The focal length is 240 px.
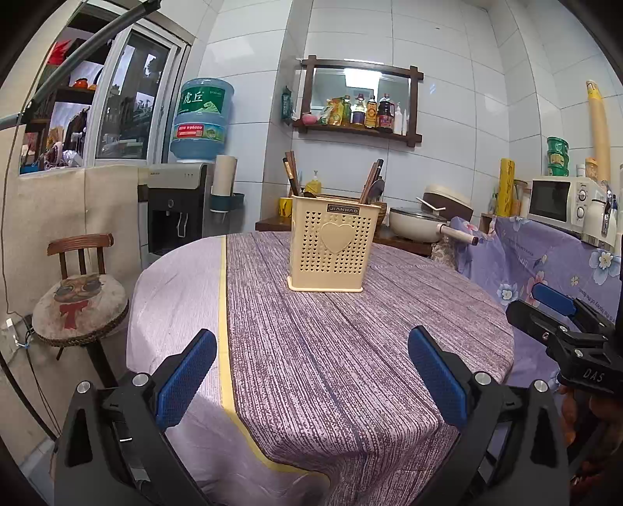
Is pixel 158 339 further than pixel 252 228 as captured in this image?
No

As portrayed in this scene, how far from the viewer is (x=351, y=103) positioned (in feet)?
3.856

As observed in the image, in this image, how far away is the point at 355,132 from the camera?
1247 millimetres

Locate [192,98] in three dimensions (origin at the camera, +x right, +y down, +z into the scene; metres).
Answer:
(-0.506, -0.687, 0.741)

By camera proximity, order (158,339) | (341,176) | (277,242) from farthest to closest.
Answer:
1. (341,176)
2. (277,242)
3. (158,339)

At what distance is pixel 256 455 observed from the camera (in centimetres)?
15.9

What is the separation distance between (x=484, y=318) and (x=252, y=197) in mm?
1035

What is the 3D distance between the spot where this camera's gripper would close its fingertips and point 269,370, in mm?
116

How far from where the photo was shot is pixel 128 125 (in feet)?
2.315

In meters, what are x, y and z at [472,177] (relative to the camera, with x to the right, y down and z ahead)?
(1.024, -0.536, 1.210)

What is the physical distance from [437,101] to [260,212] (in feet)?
4.292

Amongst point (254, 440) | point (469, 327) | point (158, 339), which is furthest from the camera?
point (469, 327)

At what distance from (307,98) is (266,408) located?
5.102 feet

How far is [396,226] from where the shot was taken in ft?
3.296

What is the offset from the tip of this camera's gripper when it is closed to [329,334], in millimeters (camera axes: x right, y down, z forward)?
(21, 55, 154)

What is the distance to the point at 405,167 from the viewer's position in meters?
1.281

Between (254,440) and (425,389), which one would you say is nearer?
(254,440)

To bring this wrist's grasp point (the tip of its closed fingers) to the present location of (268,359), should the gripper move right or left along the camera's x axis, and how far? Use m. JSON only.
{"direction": "left", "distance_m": 0.045}

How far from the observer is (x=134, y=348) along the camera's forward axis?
0.217 metres

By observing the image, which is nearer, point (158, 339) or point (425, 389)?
point (425, 389)

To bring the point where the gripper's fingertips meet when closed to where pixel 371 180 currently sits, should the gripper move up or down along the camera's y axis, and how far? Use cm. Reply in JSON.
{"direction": "up", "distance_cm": 19.2}

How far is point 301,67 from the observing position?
3.842ft

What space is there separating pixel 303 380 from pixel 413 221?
2.919 ft

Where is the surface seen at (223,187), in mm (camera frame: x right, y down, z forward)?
(-353, -294, 871)

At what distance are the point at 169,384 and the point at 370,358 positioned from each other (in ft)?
0.730

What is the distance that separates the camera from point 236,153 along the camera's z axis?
3.387 feet

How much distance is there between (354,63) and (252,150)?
902 millimetres
